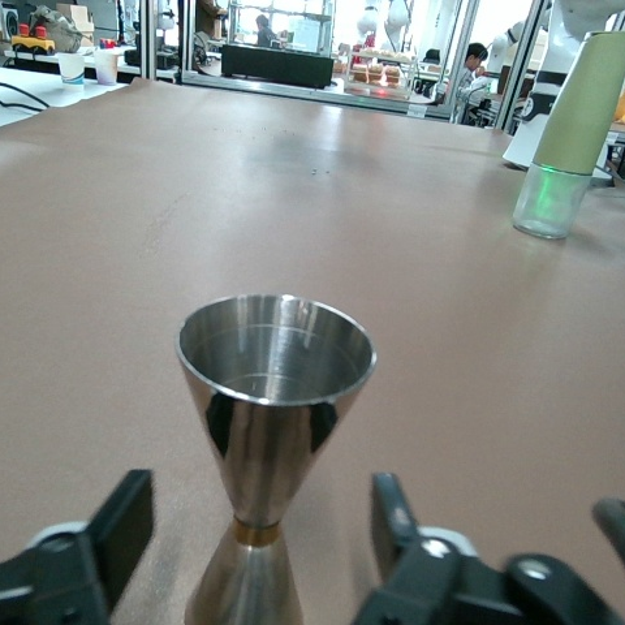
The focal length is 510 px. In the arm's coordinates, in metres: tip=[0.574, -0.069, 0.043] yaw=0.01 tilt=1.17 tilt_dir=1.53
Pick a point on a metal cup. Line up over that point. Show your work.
Metal cup: at (279, 365)
Going straight down, the gripper lands at: (261, 508)
Gap right in the picture ≈ 0.000 m
Gap up in the picture ≈ 0.004 m
Picture right, in the arm's axes = (cos(yaw), sin(yaw)) = (cos(0.01), sin(0.01)) = (1.000, 0.010)
Picture up, in the arm's axes = (-sin(yaw), cos(yaw)) = (-0.010, 1.000)
Move = gap right * picture right + gap up * picture up = 0.000 * (1.000, 0.010) + 0.004 * (-0.010, 1.000) = (0.000, 0.004) m
Target = tip + move = (0.574, -0.069) + (0.000, 0.004) = (0.574, -0.065) m
Length of the move = sqrt(0.000^2 + 0.004^2) = 0.004 m
Already lined up (within 0.02 m)? 0.004 < 0.02, so yes
